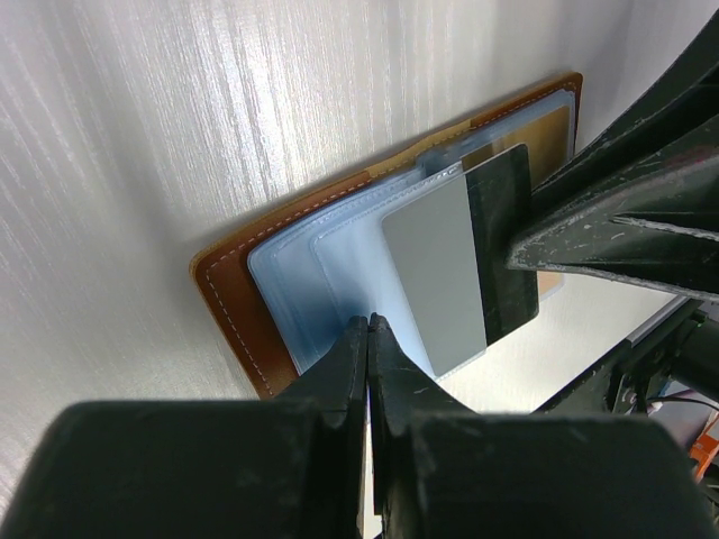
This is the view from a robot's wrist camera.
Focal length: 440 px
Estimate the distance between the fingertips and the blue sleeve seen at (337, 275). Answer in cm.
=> Something like 2.6cm.
